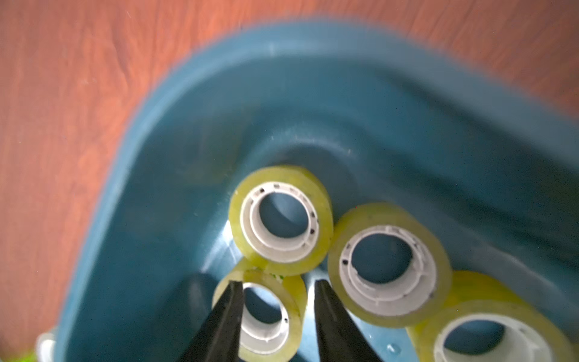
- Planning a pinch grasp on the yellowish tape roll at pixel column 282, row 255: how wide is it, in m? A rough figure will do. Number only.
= 0.05
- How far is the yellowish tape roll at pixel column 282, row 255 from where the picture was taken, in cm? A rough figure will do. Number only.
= 10
